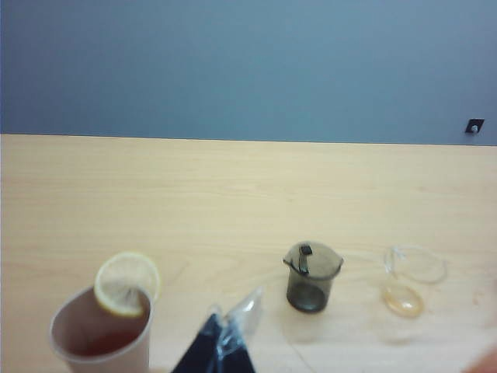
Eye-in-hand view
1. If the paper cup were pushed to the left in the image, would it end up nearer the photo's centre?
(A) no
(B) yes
(A) no
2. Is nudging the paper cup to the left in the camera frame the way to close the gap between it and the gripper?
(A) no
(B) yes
(A) no
